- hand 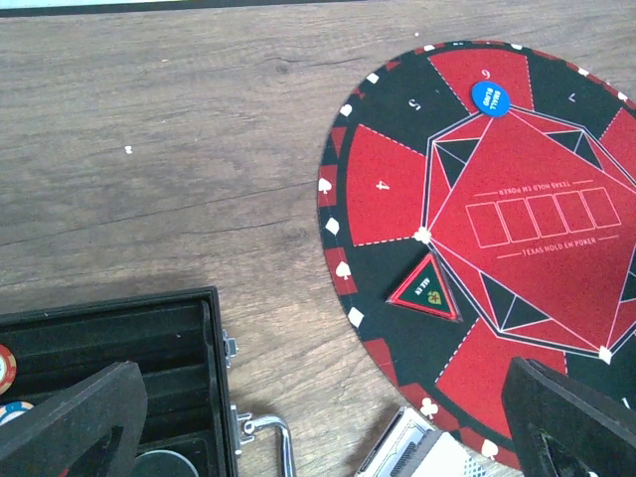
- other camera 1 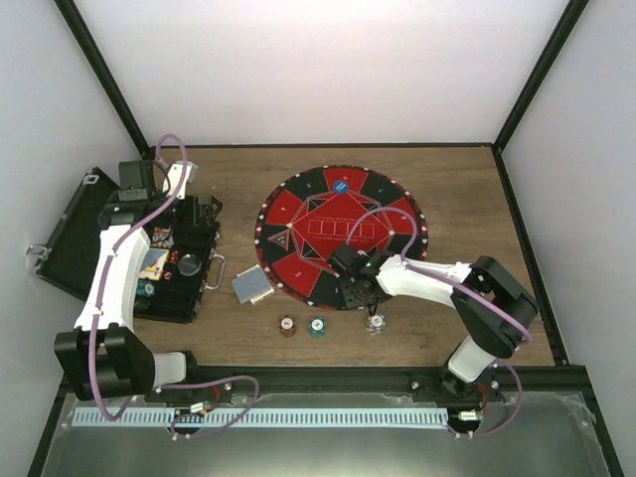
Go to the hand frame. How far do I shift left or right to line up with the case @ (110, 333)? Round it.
15 cm left
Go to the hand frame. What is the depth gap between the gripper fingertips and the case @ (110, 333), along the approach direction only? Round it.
16 cm
